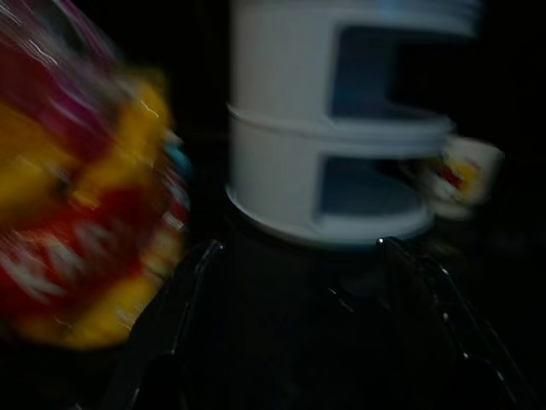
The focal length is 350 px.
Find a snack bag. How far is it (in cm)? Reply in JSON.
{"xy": [77, 213], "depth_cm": 19.2}
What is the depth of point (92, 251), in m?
0.197
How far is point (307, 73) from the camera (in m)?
0.291
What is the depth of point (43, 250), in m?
0.184
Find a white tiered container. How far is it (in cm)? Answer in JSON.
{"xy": [341, 137], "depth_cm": 30.4}
